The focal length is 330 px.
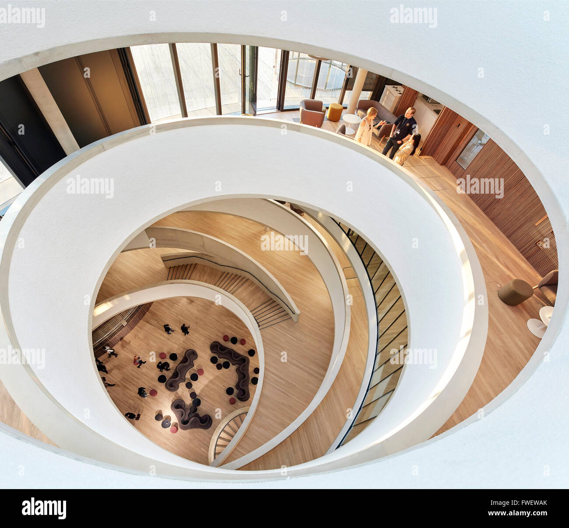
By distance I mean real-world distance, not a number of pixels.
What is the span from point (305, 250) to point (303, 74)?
5.85m

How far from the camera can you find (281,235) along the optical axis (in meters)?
11.4

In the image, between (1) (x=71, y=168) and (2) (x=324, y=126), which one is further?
(2) (x=324, y=126)

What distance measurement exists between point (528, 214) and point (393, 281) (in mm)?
3350

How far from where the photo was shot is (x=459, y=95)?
443cm

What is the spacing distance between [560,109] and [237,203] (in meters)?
8.71

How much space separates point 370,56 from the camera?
188 inches

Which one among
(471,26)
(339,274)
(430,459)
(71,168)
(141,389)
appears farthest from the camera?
(141,389)

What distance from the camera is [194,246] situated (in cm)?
1169

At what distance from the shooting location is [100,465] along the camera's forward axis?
186 cm

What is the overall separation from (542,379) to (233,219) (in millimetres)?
11236

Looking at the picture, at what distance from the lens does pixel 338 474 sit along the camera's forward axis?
5.98 feet

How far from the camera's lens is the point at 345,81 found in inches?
462

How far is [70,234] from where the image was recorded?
5.25m

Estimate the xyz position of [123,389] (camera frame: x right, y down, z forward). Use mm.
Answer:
(-6235, 4861, 12750)

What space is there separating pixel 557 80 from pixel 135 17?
530 cm

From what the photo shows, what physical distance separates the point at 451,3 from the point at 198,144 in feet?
15.2

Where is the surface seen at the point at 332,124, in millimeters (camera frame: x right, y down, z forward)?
(1569, -4537, 10672)

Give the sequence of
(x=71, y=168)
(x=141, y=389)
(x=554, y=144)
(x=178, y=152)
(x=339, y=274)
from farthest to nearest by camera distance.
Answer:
(x=141, y=389)
(x=339, y=274)
(x=178, y=152)
(x=71, y=168)
(x=554, y=144)

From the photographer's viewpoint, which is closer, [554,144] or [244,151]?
[554,144]

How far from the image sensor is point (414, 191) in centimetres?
583

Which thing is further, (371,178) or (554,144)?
(371,178)

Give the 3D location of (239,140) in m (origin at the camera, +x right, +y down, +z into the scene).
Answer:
(-0.93, -2.56, 6.79)
